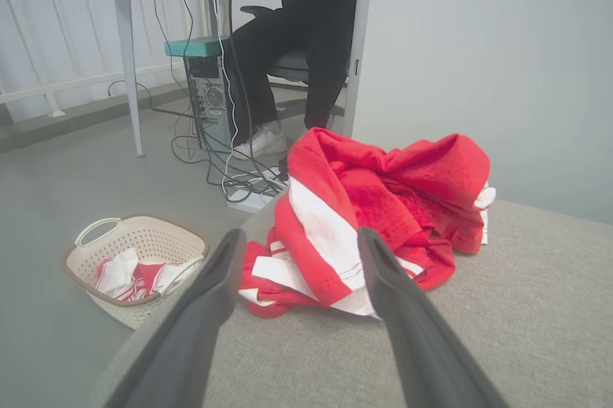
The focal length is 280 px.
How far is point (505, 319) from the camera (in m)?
0.233
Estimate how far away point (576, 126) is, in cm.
54.2
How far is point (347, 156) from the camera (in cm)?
31.1
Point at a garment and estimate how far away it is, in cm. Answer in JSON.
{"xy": [374, 209], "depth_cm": 25.5}
